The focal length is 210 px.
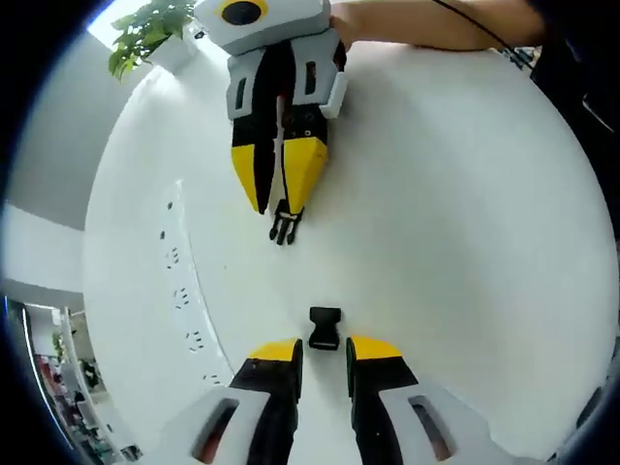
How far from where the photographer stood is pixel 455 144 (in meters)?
0.13

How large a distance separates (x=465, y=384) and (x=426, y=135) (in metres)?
0.20

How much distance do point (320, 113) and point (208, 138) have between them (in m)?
0.17

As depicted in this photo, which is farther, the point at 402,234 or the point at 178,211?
the point at 178,211

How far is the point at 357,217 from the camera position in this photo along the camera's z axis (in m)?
0.14

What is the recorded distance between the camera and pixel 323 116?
10.8cm

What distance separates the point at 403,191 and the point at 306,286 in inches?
3.78

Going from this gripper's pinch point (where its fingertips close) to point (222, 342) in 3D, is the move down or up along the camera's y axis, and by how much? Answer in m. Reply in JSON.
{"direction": "down", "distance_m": 0.033}

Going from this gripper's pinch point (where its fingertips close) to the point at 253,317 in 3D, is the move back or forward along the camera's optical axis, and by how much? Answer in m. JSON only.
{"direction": "forward", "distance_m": 0.019}

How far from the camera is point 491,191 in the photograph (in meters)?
0.12

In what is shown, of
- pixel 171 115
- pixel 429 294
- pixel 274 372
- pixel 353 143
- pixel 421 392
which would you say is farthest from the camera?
pixel 171 115

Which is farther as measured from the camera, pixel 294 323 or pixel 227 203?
pixel 227 203

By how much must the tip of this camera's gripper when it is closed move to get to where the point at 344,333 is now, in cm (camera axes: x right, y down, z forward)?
(1.9, 1.0, 0.3)

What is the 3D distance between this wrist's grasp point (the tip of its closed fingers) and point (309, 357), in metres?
0.03

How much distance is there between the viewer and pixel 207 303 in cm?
15.5

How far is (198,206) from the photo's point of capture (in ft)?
0.58

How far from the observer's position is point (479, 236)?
117 millimetres

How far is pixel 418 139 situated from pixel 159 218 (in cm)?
28.4

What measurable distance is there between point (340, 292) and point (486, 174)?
0.15 meters

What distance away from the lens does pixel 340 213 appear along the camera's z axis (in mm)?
143

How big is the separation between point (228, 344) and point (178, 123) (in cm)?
32.2

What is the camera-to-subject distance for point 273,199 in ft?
0.51

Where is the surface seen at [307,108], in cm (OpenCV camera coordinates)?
(-0.7, -8.0, 10.3)

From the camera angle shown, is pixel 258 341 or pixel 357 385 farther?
pixel 258 341

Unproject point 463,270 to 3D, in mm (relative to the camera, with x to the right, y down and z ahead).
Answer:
(100, 19, 116)

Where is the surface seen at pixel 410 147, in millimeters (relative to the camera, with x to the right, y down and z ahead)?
(72, -76, 139)

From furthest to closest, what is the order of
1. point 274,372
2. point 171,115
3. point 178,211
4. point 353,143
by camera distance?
point 171,115, point 178,211, point 353,143, point 274,372
